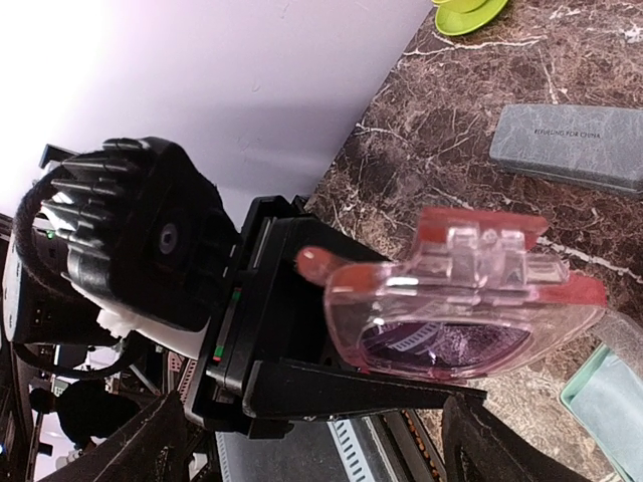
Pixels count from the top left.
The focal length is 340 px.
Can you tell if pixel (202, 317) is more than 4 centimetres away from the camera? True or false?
True.
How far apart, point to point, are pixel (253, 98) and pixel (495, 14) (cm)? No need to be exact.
42 centimetres.
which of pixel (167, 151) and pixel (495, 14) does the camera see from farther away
Pixel (495, 14).
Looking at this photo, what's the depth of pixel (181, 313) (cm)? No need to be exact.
8 centimetres.
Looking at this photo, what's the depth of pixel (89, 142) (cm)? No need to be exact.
52 centimetres.
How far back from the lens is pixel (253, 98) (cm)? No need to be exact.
57 centimetres.
